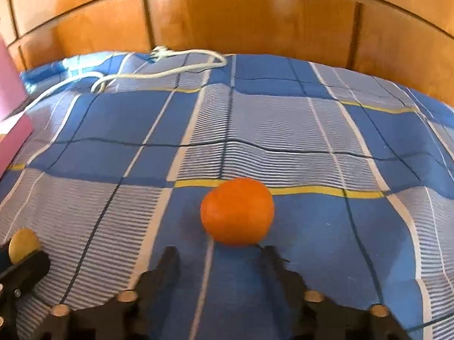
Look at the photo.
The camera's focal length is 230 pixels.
Q: Which side of the yellowish fruit @ (24, 242), left or right in the image, would need padding to protect it from a sideways knock against the orange @ (238, 210)?
A: right
Q: If someone accidentally deleted half the image and the part of the blue checked cloth @ (396, 210) survived, which half went, left or right?
A: left
Q: To carry something from the orange @ (238, 210) over to the yellowish fruit @ (24, 242), which direction in the camera image does the arm travel, right or left?
A: left
